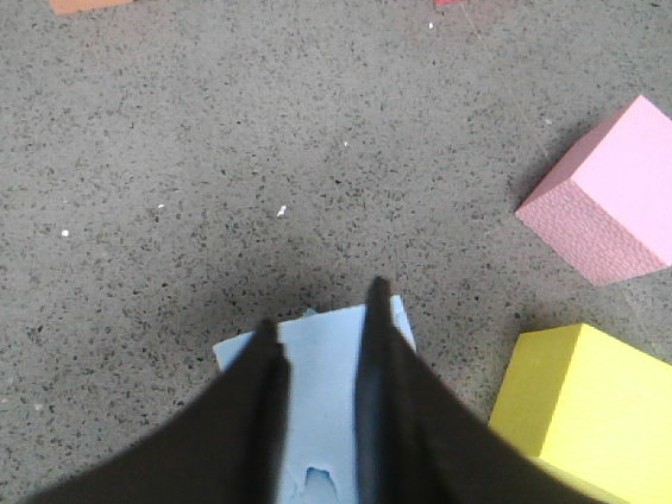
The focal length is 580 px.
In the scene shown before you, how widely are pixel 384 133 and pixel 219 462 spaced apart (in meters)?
0.274

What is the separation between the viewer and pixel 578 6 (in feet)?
1.191

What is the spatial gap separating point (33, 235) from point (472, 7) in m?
0.278

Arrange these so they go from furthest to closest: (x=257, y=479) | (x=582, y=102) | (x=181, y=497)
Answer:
(x=582, y=102), (x=257, y=479), (x=181, y=497)

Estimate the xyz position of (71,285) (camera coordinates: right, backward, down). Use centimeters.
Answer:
(-12.7, -28.3, 1.6)

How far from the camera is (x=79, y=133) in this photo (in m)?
0.300

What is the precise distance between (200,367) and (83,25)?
19.5 cm

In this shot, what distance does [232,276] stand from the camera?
29.5cm

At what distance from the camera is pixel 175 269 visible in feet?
0.957

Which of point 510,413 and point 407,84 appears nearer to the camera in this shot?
point 510,413

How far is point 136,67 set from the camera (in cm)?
31.3

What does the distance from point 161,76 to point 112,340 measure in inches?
5.57

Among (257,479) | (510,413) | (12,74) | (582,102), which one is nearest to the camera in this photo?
(257,479)

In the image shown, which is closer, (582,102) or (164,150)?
(164,150)

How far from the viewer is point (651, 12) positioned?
37.0cm

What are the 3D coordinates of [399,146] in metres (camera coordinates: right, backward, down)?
(0.035, -0.324, -0.059)

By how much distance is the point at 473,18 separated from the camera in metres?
0.350

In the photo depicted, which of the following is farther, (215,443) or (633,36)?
(633,36)

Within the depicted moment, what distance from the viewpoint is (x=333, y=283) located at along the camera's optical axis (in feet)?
0.989

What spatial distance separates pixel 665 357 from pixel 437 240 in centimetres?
13.7

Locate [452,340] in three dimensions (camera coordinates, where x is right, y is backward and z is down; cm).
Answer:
(6.0, -30.3, 4.6)

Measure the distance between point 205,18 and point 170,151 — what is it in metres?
0.082

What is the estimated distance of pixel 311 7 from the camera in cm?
33.7
